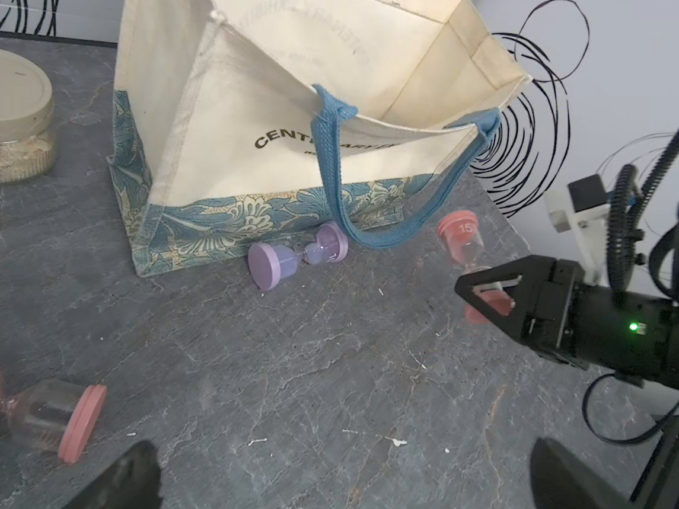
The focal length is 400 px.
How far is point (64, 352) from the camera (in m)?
0.291
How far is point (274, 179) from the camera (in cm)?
34.8
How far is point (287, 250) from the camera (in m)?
0.396
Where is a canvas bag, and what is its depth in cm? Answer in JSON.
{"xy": [265, 96], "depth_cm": 25.9}
